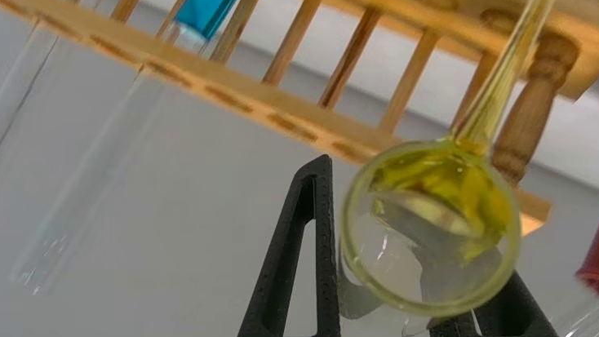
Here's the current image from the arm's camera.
Report the depth value at point (346,55). Tell me briefly. Answer: About 24.7 cm.
Depth to point (85,144), please. Answer in a sentence. Answer: It's roughly 46.7 cm from the lens.
Need depth of point (508,27) from the camera. Tell me briefly. Answer: About 21.3 cm.
closer one? point (214,139) / point (428,42)
Tell me briefly. Answer: point (428,42)
Need depth of point (230,159) from the camera. Tell me briefly. Answer: Roughly 43.9 cm from the viewpoint.
how far point (428,42) from point (346,55)
Answer in a sentence. Answer: I get 3.8 cm.
Guess how far point (429,117) is from the lens. Tell me briefly. Answer: About 41.1 cm.
